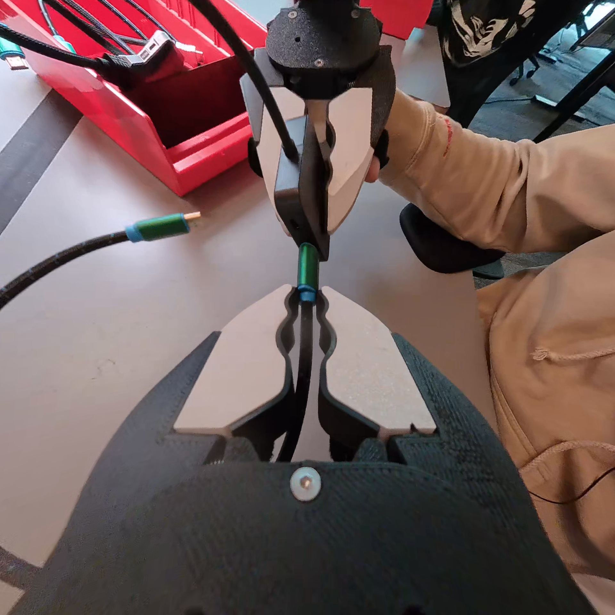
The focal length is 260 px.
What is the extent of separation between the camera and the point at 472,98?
2.654 ft

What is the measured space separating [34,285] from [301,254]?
278 mm

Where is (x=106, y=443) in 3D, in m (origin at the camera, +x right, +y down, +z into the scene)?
(-0.168, 0.114, 0.215)

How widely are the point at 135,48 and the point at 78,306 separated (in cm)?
42.3

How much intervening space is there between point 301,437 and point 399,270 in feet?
0.807

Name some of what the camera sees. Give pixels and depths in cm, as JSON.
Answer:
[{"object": "black armrest", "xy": [446, 246], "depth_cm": 36.8}, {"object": "black switch", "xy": [290, 186], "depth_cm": 11.9}, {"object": "red bin", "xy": [110, 110], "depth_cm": 25.9}]

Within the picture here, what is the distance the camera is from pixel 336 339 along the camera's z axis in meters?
0.092

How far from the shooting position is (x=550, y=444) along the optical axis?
10.73 inches

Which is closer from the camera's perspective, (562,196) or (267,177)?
(267,177)

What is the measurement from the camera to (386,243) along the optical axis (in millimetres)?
371

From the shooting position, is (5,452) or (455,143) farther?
(455,143)

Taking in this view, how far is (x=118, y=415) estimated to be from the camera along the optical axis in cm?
22.4

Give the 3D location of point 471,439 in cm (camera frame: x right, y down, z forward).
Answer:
(3.9, 3.2, 6.2)

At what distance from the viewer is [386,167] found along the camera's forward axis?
286 mm

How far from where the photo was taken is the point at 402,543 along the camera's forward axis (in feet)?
0.140

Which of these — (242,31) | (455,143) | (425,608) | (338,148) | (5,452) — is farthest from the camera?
(242,31)

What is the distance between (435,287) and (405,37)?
25.12 inches

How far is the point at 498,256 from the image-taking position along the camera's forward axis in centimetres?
40.2
